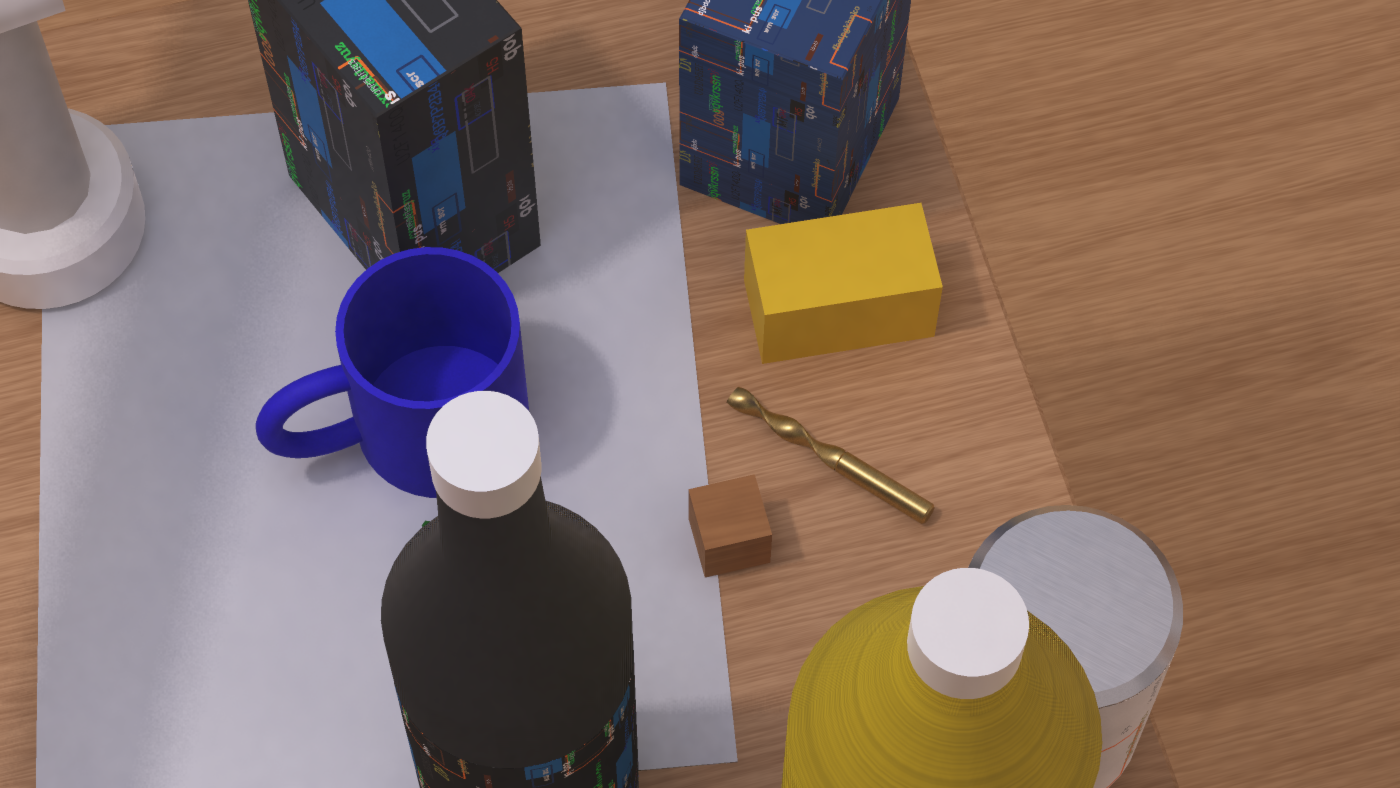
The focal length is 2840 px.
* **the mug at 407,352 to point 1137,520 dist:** 95.4 cm
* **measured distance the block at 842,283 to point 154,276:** 27.4 cm
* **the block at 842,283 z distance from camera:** 108.0 cm
